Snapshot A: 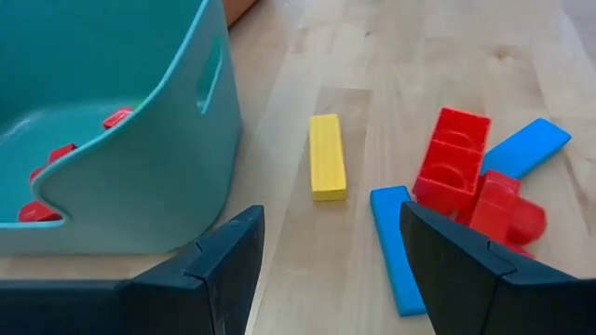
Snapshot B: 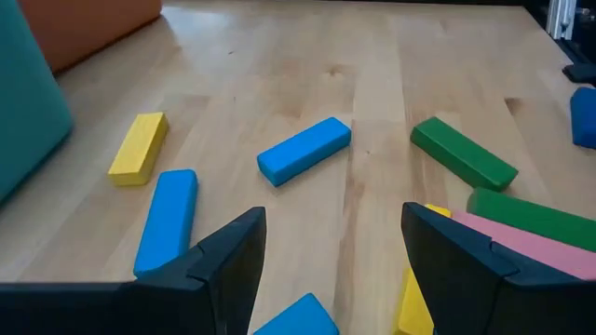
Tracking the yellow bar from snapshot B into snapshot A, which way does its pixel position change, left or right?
right
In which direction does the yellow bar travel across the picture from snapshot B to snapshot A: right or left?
right
